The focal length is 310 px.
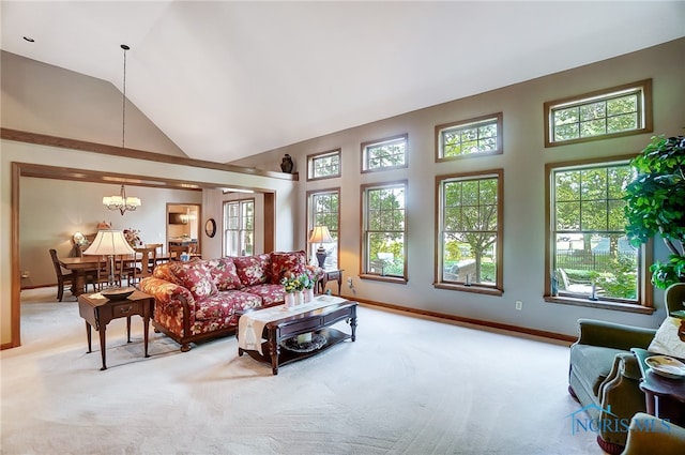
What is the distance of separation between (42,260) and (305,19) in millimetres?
8232

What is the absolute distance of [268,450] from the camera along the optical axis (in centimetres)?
198

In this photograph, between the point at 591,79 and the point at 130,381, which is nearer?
the point at 130,381

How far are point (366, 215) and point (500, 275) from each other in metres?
2.51

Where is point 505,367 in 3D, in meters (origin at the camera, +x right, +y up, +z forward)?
(1.65, -1.42, 3.14)

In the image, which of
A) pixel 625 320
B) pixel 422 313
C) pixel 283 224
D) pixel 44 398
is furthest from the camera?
pixel 283 224

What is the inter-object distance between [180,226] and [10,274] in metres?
8.67

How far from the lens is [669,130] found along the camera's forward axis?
333cm

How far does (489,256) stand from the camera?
15.0 ft

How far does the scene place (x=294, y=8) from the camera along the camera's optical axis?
413 cm

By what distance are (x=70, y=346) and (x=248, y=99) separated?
5.01 meters

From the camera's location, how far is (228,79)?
19.7 feet

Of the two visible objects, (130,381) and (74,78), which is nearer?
(130,381)

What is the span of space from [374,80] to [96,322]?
4741mm

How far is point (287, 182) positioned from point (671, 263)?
6.04 meters

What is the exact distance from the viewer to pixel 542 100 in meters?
4.05

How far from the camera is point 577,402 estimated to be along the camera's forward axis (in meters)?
2.49

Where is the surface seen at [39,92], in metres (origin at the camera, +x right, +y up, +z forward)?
(-6.53, 2.90, 6.68)

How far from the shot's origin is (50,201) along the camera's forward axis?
7500 millimetres

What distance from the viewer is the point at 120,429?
2.16 m

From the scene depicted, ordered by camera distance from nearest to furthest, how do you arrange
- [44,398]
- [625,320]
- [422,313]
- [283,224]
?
[44,398] < [625,320] < [422,313] < [283,224]

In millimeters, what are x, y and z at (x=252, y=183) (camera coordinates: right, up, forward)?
(-1824, 885, 6258)

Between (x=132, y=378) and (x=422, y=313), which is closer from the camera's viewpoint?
(x=132, y=378)
